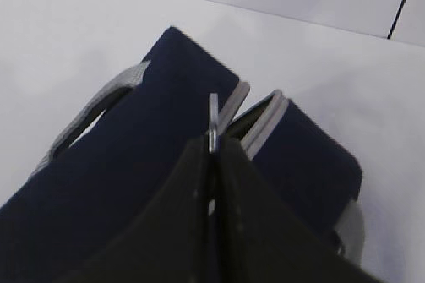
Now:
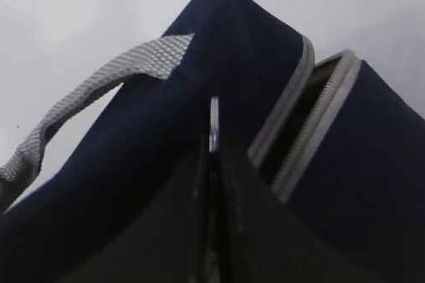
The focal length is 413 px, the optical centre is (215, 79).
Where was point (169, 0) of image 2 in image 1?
[138, 54]
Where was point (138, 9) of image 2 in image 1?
[109, 60]
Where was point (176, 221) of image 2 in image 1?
on the gripper
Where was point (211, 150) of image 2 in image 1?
on the gripper
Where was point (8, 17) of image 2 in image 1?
out of view
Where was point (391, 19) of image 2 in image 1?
[319, 88]
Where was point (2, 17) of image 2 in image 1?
out of view
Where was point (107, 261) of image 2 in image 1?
on the gripper
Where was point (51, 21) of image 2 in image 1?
[26, 62]
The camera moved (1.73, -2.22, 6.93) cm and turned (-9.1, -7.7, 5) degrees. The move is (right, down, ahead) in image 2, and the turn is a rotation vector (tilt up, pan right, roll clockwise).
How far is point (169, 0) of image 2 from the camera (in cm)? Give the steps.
Match in image 1: (138, 54)
Lens distortion: small
Without the rotation = (138, 54) rotated by (9.1, 7.7, -5) degrees = (189, -8)
Shift in x = 189 - 169 = 20 px
Pixels from centre = 189 - 215 = -26 px
Depth = (focal length * move right - pixels from centre * move ahead) / shift = (413 * 1.73 - (-26) * 6.93) / 20 = (714.49 - (-180.18)) / 20 = 894.67 / 20 = 44.7 cm
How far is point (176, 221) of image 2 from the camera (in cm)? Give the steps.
Match in image 1: it moves with the camera, so can't triangulate
Estimated depth ~ 7.7 cm
